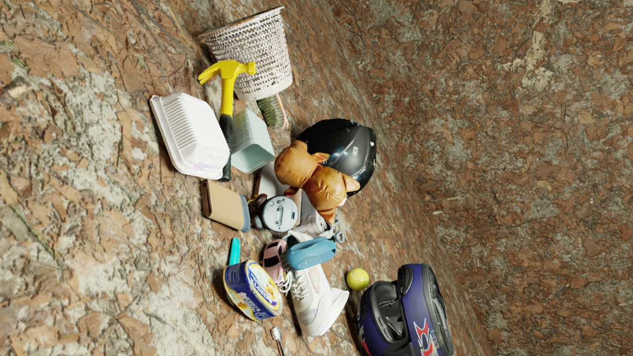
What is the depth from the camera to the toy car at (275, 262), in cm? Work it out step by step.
Edge pixels: (279, 239), (278, 286)
Real size across the line of sight ≈ 10.1 cm
Size in the image = √((279 - 278)² + (286 - 239)²) = 47 px
Focal length ≈ 450 px
Distance from the camera = focal length · real size / size in the image = 450 · 10.1 / 47 = 96.7 cm
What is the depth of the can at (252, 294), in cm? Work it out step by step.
Edge pixels: (244, 261), (260, 320)
Real size across the line of sight ≈ 11.4 cm
Size in the image = √((260 - 244)² + (320 - 261)²) = 61 px
Distance from the camera = focal length · real size / size in the image = 450 · 11.4 / 61 = 84.1 cm
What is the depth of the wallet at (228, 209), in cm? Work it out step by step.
Edge pixels: (201, 181), (248, 231)
Real size across the line of sight ≈ 13.7 cm
Size in the image = √((248 - 201)² + (231 - 181)²) = 69 px
Distance from the camera = focal length · real size / size in the image = 450 · 13.7 / 69 = 89.3 cm
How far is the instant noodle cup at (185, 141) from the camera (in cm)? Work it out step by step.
Edge pixels: (177, 92), (210, 179)
Real size across the line of sight ≈ 18.0 cm
Size in the image = √((210 - 177)² + (179 - 92)²) = 93 px
Distance from the camera = focal length · real size / size in the image = 450 · 18.0 / 93 = 87.1 cm
